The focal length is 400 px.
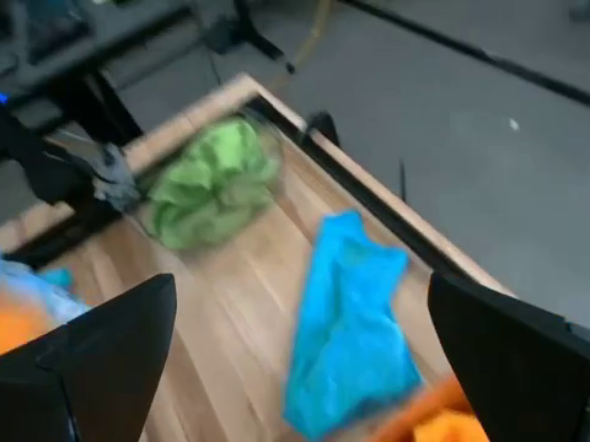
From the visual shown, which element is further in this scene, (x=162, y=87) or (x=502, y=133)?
(x=162, y=87)

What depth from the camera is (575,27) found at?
1955 mm

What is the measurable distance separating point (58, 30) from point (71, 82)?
0.12 metres

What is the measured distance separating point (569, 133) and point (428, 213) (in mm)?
646

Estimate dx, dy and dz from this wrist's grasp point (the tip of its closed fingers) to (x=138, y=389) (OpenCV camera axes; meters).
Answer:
(-0.037, 0.017, -0.028)

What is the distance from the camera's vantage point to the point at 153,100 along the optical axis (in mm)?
2559

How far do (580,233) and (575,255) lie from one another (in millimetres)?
89

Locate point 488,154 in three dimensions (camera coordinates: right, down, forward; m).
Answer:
(0.777, -0.270, 1.651)

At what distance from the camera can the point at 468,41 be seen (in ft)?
6.93

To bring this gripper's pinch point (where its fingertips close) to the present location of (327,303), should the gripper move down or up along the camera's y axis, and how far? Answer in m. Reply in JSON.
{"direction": "down", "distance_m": 0.086}

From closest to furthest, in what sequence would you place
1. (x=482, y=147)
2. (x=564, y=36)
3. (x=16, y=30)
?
(x=16, y=30) < (x=482, y=147) < (x=564, y=36)

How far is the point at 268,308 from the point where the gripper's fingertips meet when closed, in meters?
0.44

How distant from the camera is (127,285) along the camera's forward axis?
2.041 ft

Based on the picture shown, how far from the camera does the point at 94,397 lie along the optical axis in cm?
6.4

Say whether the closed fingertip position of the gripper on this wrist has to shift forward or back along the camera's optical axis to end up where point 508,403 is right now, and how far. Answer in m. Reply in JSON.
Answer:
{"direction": "back", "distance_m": 0.030}

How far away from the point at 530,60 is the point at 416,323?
1.92m

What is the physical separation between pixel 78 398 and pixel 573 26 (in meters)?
2.52

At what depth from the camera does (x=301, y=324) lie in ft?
1.64

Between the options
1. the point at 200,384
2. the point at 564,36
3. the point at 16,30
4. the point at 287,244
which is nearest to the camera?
the point at 200,384

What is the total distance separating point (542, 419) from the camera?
0.07 metres

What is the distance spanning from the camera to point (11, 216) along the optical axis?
2.22m

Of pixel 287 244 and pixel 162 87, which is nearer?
pixel 287 244

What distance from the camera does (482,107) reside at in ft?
5.93

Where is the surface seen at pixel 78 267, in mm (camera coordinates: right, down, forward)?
(-381, 81, 674)

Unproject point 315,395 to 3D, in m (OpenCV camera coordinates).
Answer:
(0.021, 0.187, 0.426)

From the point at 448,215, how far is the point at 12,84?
1456 mm

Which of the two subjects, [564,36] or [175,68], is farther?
[175,68]
